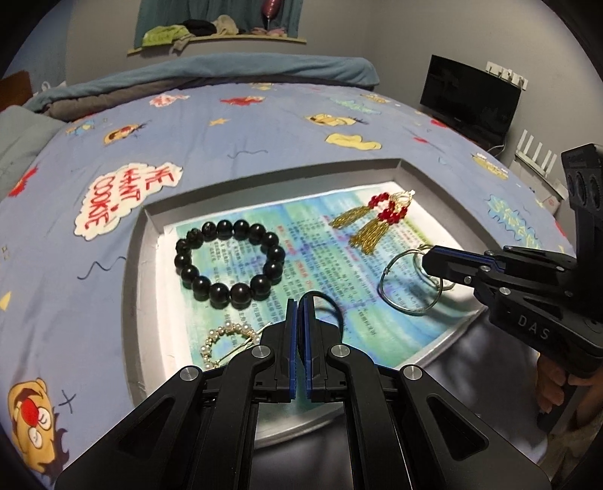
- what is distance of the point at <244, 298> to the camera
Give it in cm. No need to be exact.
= 15
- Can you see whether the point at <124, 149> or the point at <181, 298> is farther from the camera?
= point at <124, 149>
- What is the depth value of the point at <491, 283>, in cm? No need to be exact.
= 10
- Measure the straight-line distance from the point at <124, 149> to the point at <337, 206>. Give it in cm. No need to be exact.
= 39
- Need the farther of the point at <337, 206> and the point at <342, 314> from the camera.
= point at <337, 206>
